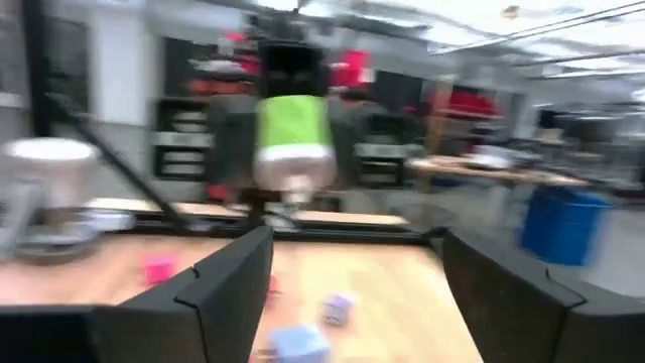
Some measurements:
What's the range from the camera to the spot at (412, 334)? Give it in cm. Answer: 43.1 cm
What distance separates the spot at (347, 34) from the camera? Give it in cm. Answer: 472.9 cm
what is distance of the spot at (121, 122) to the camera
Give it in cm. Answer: 459.7 cm
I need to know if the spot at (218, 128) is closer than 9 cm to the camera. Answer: nope
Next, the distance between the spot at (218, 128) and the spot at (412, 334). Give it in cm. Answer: 37.6 cm
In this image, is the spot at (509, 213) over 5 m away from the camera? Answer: nope
